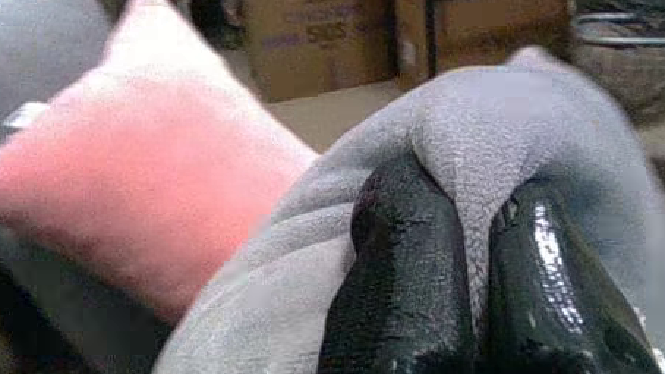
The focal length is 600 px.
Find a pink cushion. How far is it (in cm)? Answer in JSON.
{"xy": [119, 159], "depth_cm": 49.2}
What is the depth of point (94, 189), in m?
0.47
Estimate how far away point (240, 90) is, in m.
0.64
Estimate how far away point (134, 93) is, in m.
0.53
